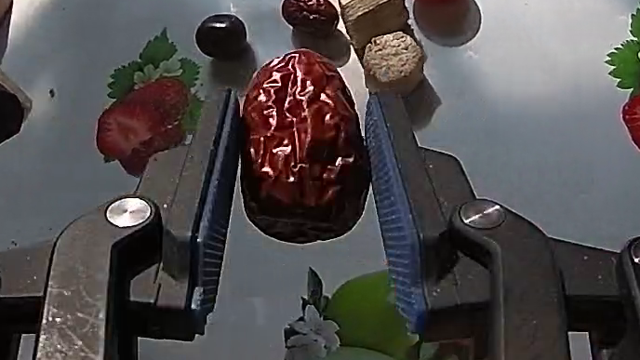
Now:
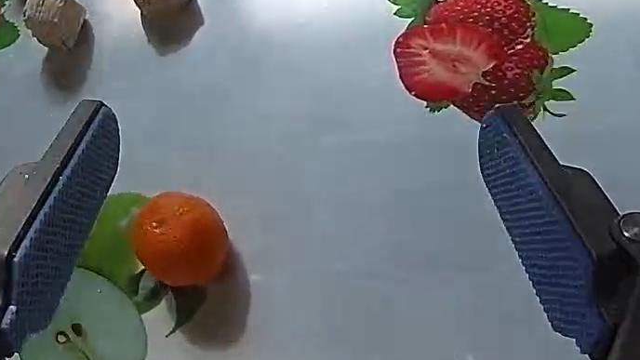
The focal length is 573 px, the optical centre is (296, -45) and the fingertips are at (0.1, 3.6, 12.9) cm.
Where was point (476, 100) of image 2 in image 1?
out of view
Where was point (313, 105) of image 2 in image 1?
[564, 169]
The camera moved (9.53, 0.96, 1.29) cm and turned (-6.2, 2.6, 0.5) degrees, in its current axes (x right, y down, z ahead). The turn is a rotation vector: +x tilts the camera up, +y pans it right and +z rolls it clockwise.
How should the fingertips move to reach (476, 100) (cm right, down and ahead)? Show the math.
Match in image 1: out of view, so can't triangulate
Depth ≈ 18.9 cm
Right of the camera ≈ 6.3 cm
Down from the camera ≈ 5.1 cm
From the fingertips = (right, down, depth) − fingertips = (6.3, 5.1, 18.9) − (0.1, 3.6, 12.9) = (6.2, 1.5, 6.0) cm
Between the fingers? no
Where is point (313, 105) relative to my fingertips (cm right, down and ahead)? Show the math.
Match in image 1: (564, 169)
Lens distortion: too large to triangulate
Depth ≈ 20.6 cm
Right of the camera = (x − centre x) × depth / focal length = (313 − 296) × 20.6 / 573 = 0.6 cm
Down from the camera = (y − centre y) × depth / focal length = (105 − (-45)) × 20.6 / 573 = 5.4 cm
From the fingertips = (right, down, depth) − fingertips = (0.6, 5.4, 20.6) − (0.1, 3.6, 12.9) = (0.5, 1.8, 7.7) cm
Between the fingers? no
